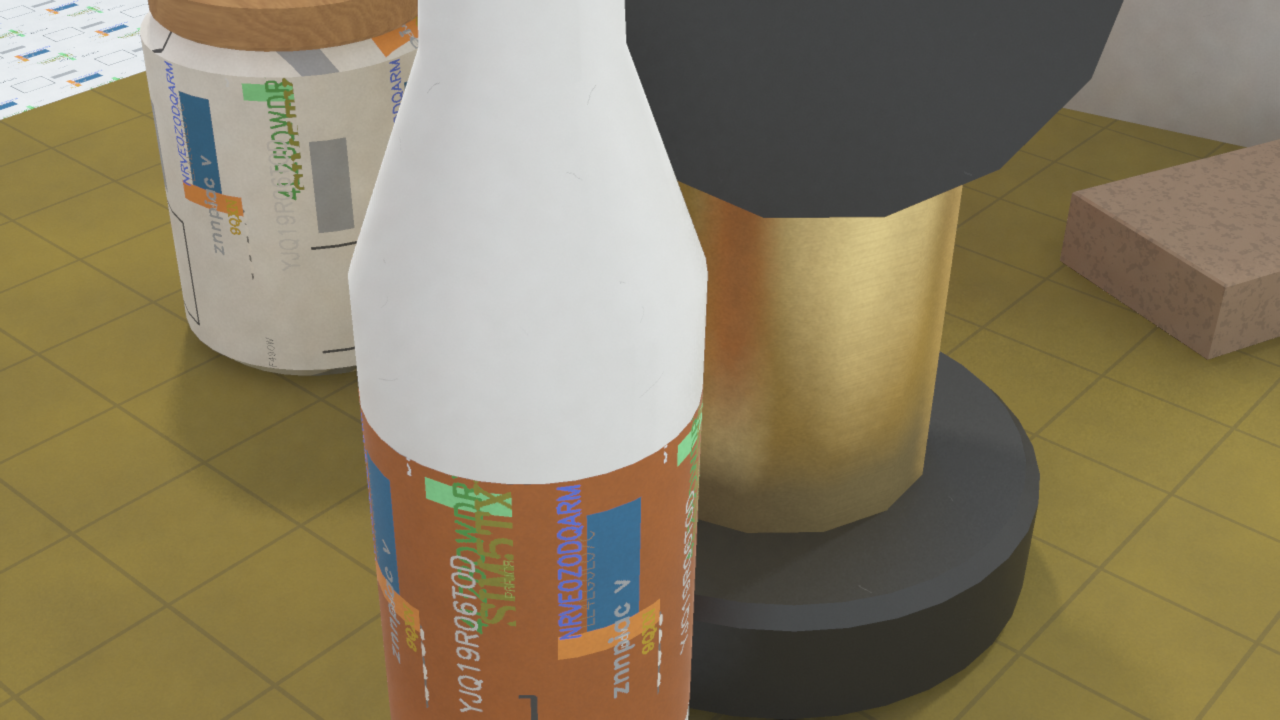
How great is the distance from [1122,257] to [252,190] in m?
0.279

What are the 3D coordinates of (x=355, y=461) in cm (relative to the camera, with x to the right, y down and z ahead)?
(-8.1, 2.9, 45.0)

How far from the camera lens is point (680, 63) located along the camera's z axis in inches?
11.37

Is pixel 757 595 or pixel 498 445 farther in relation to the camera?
pixel 757 595

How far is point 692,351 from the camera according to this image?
261 mm

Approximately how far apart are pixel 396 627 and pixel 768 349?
104 millimetres

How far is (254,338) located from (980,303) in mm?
235

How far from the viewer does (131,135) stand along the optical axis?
0.628 metres

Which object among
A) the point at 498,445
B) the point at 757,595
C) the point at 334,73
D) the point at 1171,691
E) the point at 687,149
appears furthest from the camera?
the point at 334,73

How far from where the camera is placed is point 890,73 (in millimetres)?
291

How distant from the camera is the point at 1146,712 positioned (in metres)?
0.372

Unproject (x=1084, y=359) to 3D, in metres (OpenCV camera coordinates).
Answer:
(0.140, 0.000, 0.501)

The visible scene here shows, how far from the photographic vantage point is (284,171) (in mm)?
442

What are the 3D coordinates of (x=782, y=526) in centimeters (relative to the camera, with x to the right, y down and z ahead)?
(3.3, 3.9, 37.0)

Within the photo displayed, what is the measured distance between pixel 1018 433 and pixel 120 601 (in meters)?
0.231

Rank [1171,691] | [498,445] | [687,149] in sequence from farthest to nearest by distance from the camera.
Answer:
[1171,691] > [687,149] > [498,445]

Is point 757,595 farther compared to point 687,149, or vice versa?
point 757,595

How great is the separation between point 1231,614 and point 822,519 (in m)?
0.115

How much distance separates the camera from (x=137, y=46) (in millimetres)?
3056

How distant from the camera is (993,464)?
39.5 centimetres

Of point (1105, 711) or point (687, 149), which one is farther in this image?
point (1105, 711)

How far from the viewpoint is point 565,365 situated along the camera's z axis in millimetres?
243

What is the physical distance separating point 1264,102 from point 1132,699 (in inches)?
13.07
